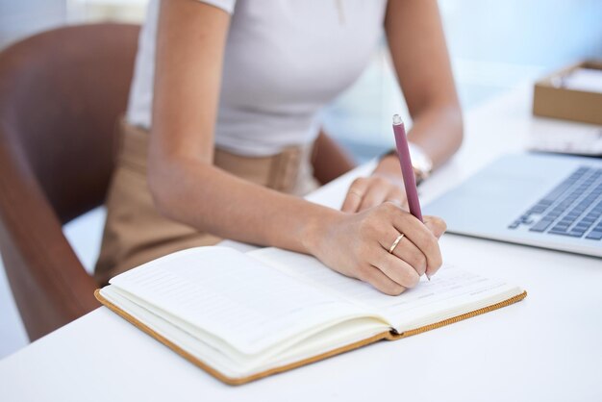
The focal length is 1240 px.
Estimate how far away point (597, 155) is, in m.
1.438
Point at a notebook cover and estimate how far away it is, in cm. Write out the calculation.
Position in the image: (298, 363)
Edges: (110, 309), (525, 293)
Apparent size = √((525 - 110)² + (309 - 293)²) = 415 px
Physical size ≈ 32.6 cm
Distance = focal length × physical size / apparent size = 1240 × 32.6 / 415 = 97.4 cm
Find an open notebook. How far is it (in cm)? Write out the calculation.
Position in the image: (283, 307)
Edges: (101, 301), (525, 295)
Apparent size = √((525 - 101)² + (301 - 295)²) = 424 px
Physical size ≈ 33.9 cm
Distance = focal length × physical size / apparent size = 1240 × 33.9 / 424 = 99.1 cm
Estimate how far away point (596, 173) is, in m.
1.357
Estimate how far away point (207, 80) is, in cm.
127.8
